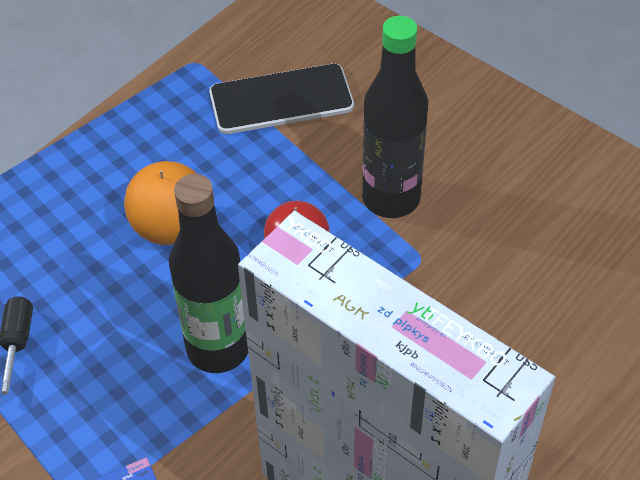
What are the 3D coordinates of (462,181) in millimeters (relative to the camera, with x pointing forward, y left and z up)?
(1236, -147, 60)

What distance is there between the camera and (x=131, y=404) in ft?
3.555

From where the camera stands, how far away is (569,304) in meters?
1.142

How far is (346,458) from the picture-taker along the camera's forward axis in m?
0.885

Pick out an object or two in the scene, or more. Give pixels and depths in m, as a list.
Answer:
- box (377,372): 0.756 m
- screwdriver (14,332): 1.104 m

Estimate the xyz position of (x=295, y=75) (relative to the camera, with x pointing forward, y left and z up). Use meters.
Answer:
(1.320, 0.027, 0.182)

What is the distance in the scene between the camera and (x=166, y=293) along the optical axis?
1.157m

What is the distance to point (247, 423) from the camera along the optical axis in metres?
1.070

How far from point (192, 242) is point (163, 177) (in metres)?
0.193

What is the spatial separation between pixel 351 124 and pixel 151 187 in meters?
0.255

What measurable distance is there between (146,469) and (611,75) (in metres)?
1.846

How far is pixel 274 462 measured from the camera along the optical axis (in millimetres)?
997

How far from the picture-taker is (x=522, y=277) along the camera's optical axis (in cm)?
116.2

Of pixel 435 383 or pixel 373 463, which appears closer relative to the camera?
pixel 435 383

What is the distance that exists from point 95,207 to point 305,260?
1.602 ft

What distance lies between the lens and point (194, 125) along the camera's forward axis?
128.9cm

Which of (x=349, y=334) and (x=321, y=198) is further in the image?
(x=321, y=198)

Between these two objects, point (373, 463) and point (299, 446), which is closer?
point (373, 463)
